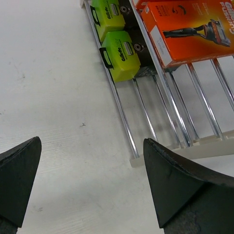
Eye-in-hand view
Query: What is the distance that the fingertips are from the lowest bars at (123, 117)?
Result: around 29.6 centimeters
Query: What's the along-axis gap between the gripper tips and the orange box at (198, 30)?
Result: around 21.1 centimeters
Query: Compute the lateral displacement of the orange box at (198, 30) from the center of the fingertips.
Result: right 15.3 centimeters
